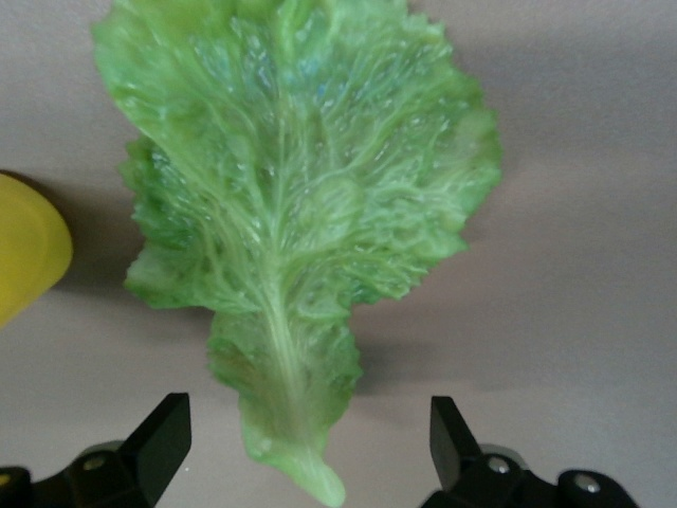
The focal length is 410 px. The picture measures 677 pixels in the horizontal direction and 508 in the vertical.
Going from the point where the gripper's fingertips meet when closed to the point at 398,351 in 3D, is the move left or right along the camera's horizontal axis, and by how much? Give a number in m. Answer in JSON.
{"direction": "right", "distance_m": 0.035}

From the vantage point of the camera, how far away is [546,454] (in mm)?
195

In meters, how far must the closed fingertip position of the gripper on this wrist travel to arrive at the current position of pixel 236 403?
0.046

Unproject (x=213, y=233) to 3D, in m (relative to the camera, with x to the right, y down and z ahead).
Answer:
(-0.043, -0.008, 0.138)

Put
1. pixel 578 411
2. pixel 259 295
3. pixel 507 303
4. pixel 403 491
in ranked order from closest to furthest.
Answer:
1. pixel 259 295
2. pixel 507 303
3. pixel 578 411
4. pixel 403 491

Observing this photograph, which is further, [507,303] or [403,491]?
[403,491]

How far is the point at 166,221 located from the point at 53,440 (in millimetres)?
151

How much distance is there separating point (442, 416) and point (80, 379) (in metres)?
0.162

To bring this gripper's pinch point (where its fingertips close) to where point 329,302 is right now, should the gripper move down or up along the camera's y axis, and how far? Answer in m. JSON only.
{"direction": "up", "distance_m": 0.044}

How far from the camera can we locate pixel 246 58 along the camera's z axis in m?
0.115

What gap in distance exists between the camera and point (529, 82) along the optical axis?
4.76 inches

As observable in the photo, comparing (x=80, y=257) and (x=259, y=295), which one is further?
(x=80, y=257)

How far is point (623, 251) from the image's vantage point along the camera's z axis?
0.473 ft

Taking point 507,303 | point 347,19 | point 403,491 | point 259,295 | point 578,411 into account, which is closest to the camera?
point 347,19

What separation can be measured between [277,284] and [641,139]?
12.3cm

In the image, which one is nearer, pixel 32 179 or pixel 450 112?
pixel 450 112

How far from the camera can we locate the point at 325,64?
0.364 ft

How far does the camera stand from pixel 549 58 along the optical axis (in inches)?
4.63

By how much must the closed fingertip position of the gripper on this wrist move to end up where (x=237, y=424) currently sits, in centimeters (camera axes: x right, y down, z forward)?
(-3.9, 2.1, 3.2)

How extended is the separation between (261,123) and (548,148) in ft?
0.294

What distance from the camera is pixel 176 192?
14.0cm

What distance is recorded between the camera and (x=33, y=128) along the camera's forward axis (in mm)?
134

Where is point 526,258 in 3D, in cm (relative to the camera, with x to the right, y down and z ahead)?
(6.7, 0.1, 14.8)

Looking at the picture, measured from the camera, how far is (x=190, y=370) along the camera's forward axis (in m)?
0.181

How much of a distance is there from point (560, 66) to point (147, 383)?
0.201 meters

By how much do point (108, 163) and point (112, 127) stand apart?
0.013m

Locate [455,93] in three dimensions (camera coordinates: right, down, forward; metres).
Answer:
(0.033, -0.047, 0.118)
